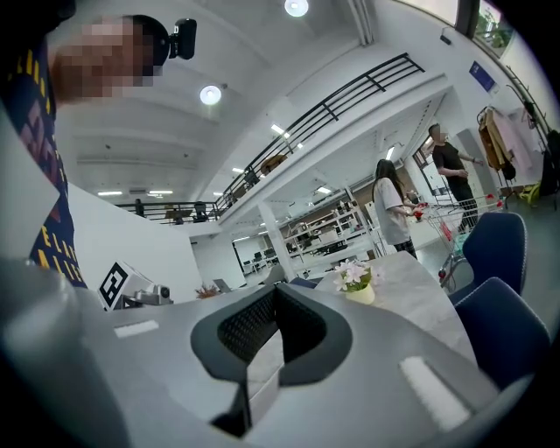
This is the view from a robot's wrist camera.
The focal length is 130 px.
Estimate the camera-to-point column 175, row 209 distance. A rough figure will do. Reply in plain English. About 4.9 metres from the camera.
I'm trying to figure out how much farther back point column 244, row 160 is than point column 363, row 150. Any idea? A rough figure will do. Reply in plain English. Close to 1.8 metres.
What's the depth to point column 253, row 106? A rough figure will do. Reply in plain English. Roughly 3.5 metres.
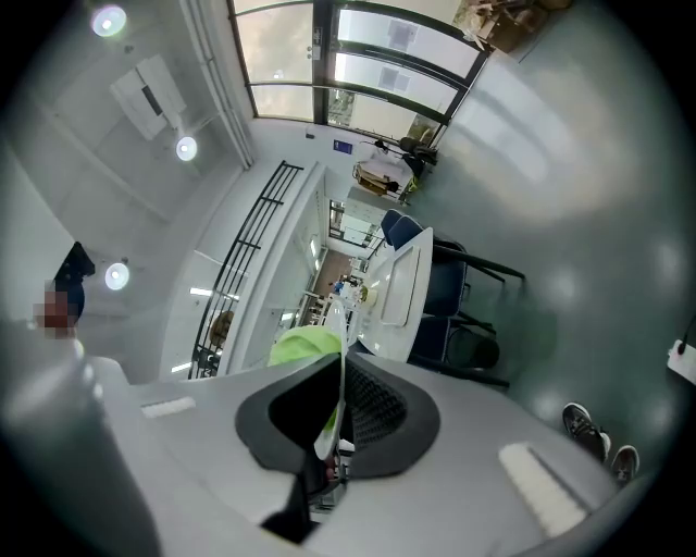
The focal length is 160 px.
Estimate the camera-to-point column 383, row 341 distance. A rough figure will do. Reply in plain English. About 0.9 metres from the camera.
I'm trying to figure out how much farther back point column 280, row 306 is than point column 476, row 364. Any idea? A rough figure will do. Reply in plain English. Close to 4.1 metres.
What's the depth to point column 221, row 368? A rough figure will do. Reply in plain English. Roughly 2.9 metres.
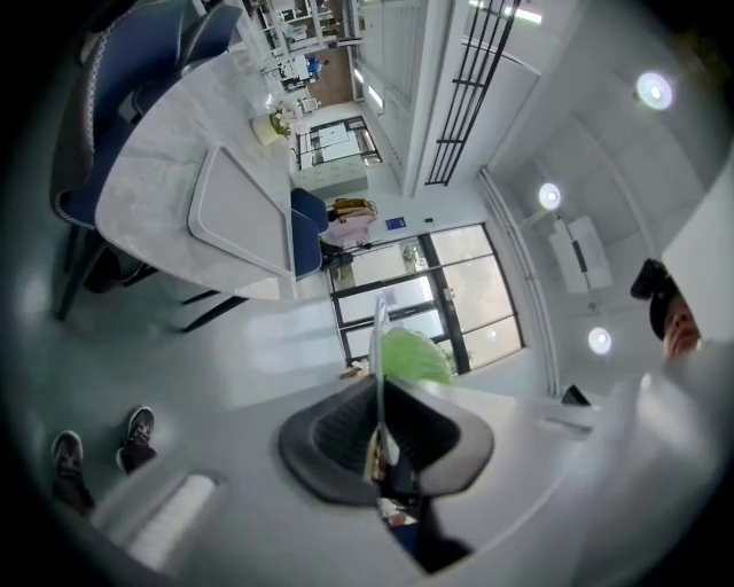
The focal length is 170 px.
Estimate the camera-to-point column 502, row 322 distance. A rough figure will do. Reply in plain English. About 4.1 metres from the camera.
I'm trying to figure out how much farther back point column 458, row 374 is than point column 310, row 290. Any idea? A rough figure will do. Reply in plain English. Close to 0.7 metres.
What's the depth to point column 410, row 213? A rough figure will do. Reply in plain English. Roughly 4.3 metres.
